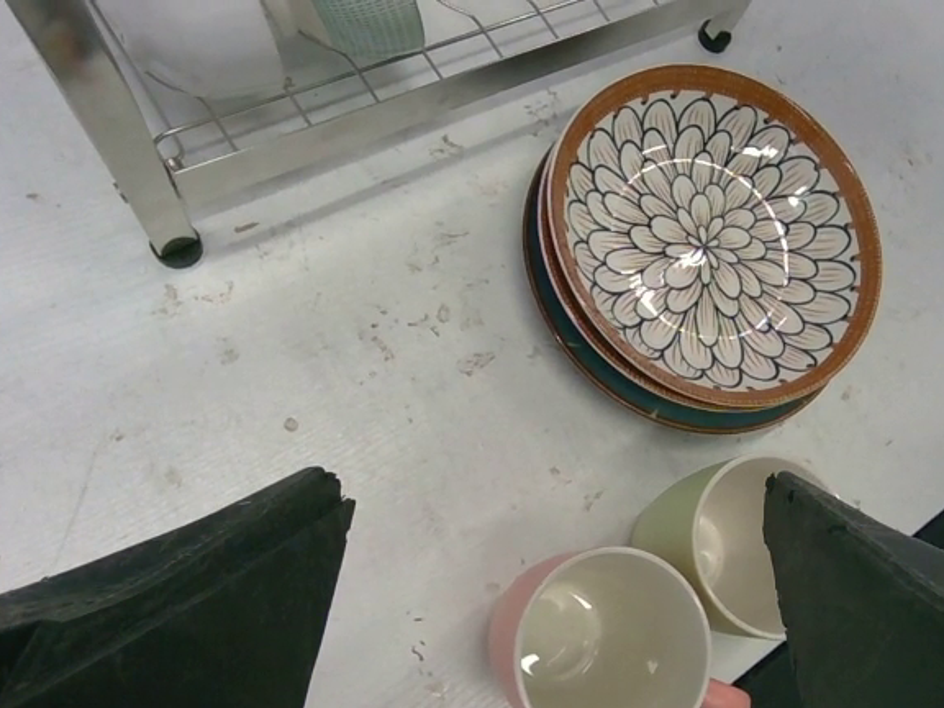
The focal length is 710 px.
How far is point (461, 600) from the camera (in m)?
0.362
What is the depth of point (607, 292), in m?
0.387
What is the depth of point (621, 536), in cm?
39.5
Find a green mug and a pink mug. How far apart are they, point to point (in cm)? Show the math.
Green mug: at (687, 508), depth ≈ 31.1 cm
Pink mug: at (600, 648), depth ≈ 35.6 cm
Difference across the image ≈ 8.5 cm
Depth difference = 35.6 - 31.1 = 4.5 cm
Straight-line distance = √(difference across the image² + depth difference²) = √(8.5² + 4.5²) = 9.6 cm
